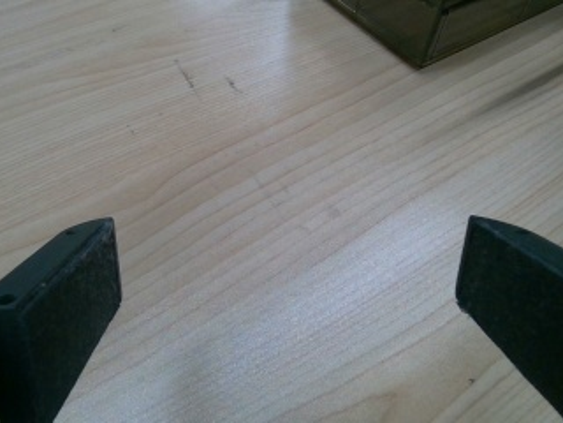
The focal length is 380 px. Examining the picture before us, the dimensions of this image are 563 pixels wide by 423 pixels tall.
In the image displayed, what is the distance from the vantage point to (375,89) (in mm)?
219

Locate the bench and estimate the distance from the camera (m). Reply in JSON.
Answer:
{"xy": [270, 177], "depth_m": 0.185}

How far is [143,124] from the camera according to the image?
0.203 m

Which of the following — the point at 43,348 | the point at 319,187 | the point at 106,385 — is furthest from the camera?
the point at 319,187

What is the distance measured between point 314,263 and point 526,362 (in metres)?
0.090

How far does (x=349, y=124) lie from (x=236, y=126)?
0.195 ft

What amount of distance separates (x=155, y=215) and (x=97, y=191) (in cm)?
3.4

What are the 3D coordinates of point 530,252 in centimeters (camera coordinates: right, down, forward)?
(4.8, 0.8, 7.8)

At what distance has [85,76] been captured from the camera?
22.3 cm

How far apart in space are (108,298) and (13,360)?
0.101 feet

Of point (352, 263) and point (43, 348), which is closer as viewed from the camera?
point (43, 348)

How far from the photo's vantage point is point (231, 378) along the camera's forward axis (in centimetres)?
13.7

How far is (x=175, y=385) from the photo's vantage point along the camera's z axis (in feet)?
0.443

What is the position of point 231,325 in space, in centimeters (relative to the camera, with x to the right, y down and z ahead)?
(-2.0, 4.4, 14.7)

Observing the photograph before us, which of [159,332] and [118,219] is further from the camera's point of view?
[118,219]

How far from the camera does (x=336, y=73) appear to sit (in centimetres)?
22.6

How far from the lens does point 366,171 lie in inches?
7.40

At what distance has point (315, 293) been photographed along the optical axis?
15.5cm
